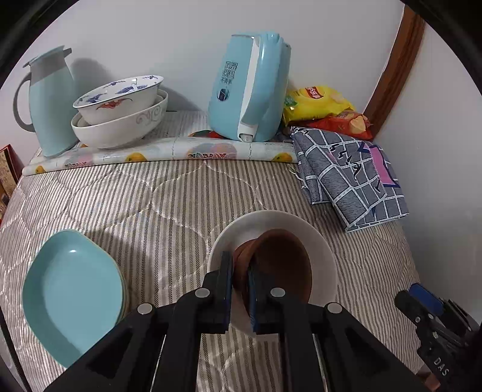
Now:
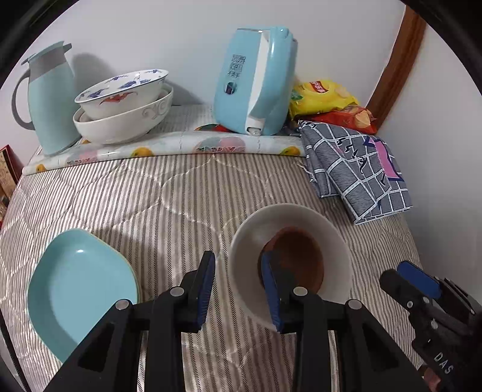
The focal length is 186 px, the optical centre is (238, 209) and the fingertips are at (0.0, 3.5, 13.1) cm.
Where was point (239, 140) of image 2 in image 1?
[231, 146]
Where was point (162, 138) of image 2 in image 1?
[156, 144]
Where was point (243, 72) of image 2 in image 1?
[235, 78]
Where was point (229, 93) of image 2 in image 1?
[222, 99]
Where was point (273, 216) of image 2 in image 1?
[258, 222]
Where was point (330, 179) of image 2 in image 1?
[322, 186]
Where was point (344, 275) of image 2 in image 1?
[329, 281]
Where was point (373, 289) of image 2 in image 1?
[364, 297]
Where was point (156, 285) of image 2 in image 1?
[143, 287]
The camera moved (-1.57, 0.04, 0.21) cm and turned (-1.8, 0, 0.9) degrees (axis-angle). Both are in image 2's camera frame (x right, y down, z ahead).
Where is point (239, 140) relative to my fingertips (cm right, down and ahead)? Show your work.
Match in image 1: (231, 146)
Lens distortion: small
Corrected for the turn = (231, 146) rotated by (1.8, 0, -0.9) degrees = (230, 140)
Disparity in x = 230 - 239 = -9 px, too small to triangulate
Estimated depth ~ 27.7 cm
Right of the camera ~ 0.2 cm
Down from the camera ~ -10.8 cm
Offset = (right, down, depth) - fingertips = (0.2, -10.8, 27.7) - (0.0, 3.5, 13.1) = (0.2, -14.3, 14.6) cm
Between the fingers? no
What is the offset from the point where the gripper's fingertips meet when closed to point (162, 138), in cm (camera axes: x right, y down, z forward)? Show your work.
Match in image 1: (156, 144)
Lens distortion: too large to triangulate
Estimated depth ~ 26.2 cm
Right of the camera ~ -12.0 cm
Down from the camera ~ -11.3 cm
Offset = (right, down, depth) - fingertips = (-12.0, -11.3, 26.2) - (0.0, 3.5, 13.1) = (-12.0, -14.8, 13.1) cm
Between the fingers? no
